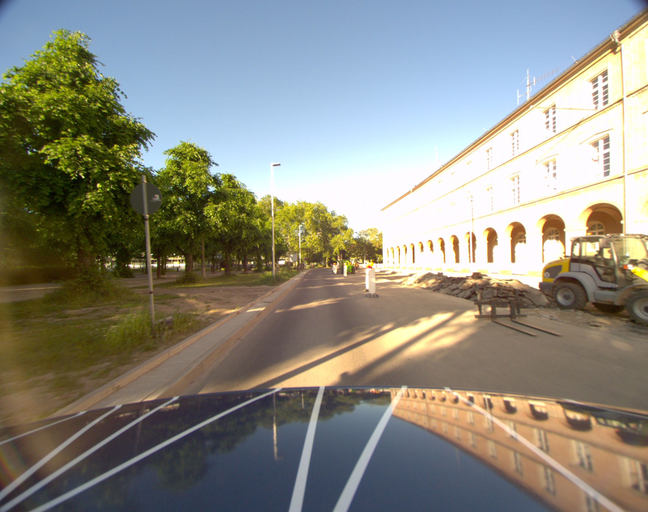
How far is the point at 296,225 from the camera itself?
63501mm

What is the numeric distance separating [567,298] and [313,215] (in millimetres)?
62084

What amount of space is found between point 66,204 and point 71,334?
6.10 meters

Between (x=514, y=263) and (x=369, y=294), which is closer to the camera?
(x=369, y=294)

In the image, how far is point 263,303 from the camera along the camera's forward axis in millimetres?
9279

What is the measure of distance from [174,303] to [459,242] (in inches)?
1394

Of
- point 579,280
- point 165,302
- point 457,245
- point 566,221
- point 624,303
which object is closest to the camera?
point 624,303

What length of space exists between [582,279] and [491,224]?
61.9 feet

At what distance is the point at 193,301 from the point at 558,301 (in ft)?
42.6

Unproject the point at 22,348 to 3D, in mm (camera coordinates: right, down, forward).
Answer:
(-5517, 1682, 4341)

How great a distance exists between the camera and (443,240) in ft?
114

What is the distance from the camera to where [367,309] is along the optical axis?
27.5ft

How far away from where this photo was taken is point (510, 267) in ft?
72.1

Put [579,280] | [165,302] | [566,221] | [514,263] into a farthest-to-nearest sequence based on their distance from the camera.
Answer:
[514,263], [566,221], [165,302], [579,280]

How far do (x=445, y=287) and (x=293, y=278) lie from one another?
500 inches

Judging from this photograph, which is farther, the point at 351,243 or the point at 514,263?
the point at 351,243

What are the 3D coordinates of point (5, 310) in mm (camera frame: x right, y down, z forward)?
(-10542, 1811, 7907)

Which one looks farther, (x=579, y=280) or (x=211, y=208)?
(x=211, y=208)

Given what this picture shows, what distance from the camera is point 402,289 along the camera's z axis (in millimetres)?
14218

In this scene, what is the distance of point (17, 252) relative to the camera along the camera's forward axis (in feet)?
71.6

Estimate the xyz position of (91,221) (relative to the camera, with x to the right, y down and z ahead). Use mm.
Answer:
(-9489, -1381, 9908)

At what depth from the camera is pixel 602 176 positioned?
14783 mm

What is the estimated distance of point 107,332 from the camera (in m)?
5.33
